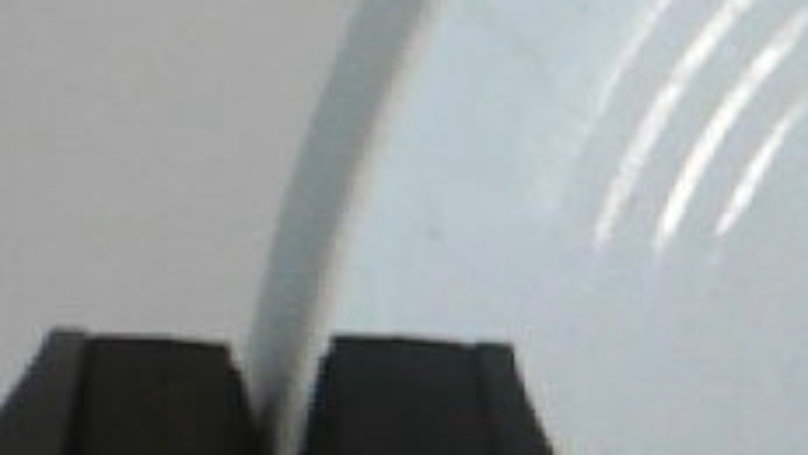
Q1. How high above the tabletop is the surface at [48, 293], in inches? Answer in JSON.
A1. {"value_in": 0.0}

